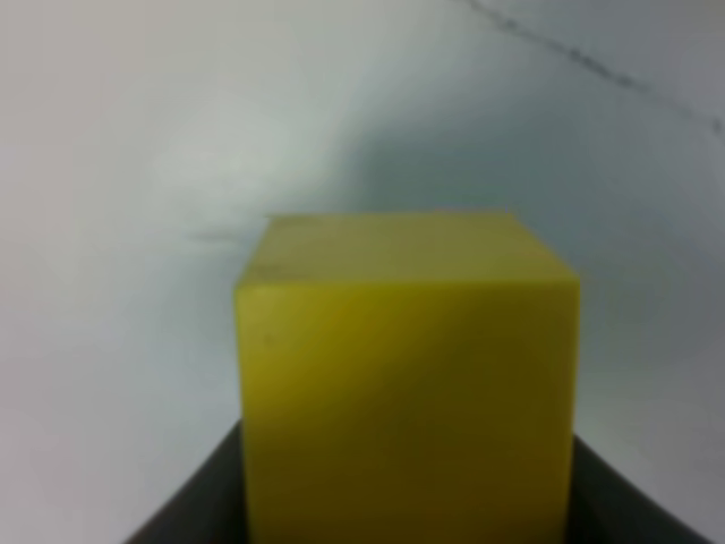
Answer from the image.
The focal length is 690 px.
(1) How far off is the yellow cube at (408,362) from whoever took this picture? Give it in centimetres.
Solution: 9
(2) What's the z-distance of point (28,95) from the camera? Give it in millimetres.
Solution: 165
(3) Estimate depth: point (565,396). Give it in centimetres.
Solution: 9
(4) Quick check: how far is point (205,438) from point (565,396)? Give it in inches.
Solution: 5
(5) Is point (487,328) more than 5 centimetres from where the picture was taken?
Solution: Yep
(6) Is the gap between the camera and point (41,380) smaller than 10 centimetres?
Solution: Nope
